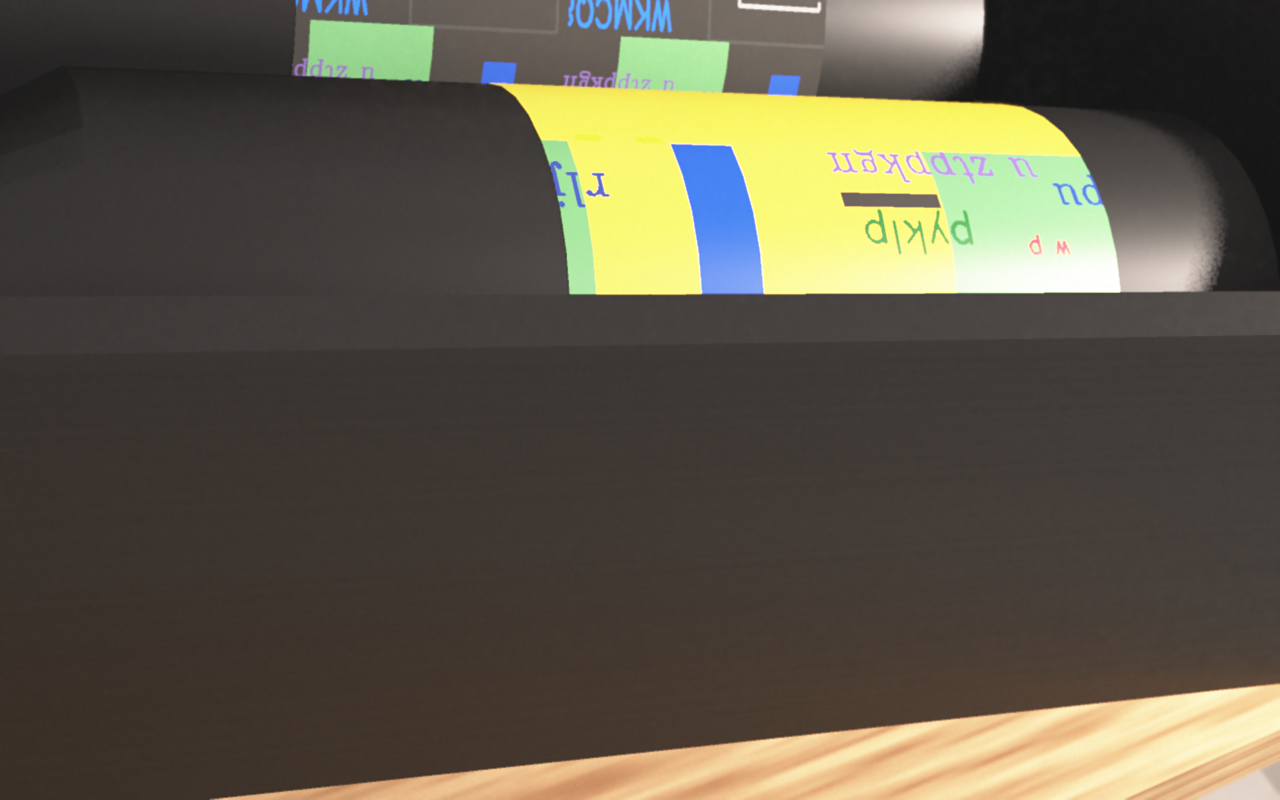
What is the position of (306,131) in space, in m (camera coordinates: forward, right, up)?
(0.330, -0.056, 0.045)

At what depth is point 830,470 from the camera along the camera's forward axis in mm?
320

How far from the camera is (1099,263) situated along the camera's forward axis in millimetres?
382

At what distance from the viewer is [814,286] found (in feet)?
1.17

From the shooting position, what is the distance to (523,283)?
33.3cm

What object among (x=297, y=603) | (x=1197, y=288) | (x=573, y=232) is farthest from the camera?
(x=1197, y=288)

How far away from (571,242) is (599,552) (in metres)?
0.06

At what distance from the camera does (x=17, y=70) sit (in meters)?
0.36

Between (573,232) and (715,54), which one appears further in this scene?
(715,54)

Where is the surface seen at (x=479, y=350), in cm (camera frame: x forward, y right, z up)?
(27.0, -2.2, 0.7)

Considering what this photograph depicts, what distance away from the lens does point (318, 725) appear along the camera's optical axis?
33.7 cm

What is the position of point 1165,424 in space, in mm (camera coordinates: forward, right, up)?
(339, 90, -4)

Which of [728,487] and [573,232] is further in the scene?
[573,232]

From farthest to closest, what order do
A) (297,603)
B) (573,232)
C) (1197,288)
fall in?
(1197,288) → (573,232) → (297,603)

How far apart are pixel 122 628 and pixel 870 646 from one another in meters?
0.14

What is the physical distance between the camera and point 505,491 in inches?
11.73

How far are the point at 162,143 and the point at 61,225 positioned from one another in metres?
0.02

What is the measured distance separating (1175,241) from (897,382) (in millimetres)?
112

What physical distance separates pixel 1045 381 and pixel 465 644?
10.5 centimetres

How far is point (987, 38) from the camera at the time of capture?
1.740 ft

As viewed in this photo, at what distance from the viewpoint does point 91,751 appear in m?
0.32

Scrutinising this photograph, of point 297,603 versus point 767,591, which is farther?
point 767,591

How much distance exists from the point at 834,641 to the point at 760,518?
0.169 ft
